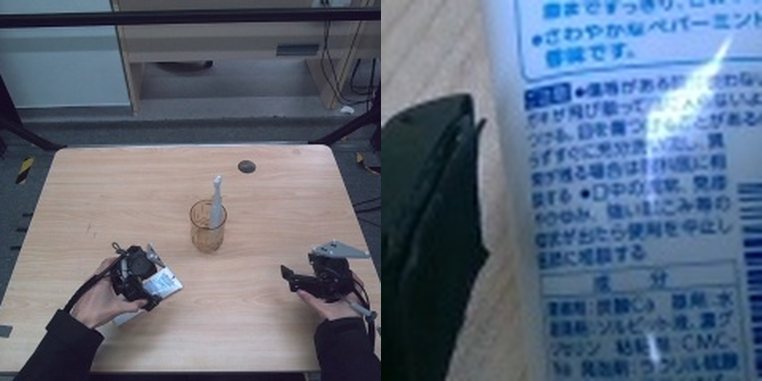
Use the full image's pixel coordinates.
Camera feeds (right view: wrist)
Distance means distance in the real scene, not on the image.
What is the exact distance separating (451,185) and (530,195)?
0.016m

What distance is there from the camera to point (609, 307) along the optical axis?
103 millimetres

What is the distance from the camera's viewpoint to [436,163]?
0.277 feet

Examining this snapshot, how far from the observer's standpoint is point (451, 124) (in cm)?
9.3

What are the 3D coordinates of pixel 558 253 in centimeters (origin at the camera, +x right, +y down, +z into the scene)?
(-0.2, 0.8, 10.5)

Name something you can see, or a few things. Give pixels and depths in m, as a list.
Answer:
- toothpaste tube [655,16]: 0.105 m

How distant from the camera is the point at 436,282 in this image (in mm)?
81

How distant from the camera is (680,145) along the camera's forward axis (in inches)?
3.99

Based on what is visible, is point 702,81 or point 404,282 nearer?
point 404,282

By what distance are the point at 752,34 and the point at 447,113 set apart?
42 millimetres

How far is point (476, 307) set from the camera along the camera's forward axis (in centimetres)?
13.3

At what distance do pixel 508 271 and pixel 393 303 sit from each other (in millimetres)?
62

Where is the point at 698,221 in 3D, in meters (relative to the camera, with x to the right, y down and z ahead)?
(0.016, 0.004, 0.101)

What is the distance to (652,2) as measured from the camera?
0.346 ft

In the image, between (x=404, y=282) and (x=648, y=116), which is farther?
(x=648, y=116)

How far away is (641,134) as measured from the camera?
102 millimetres

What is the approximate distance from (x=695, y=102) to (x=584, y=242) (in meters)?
0.023
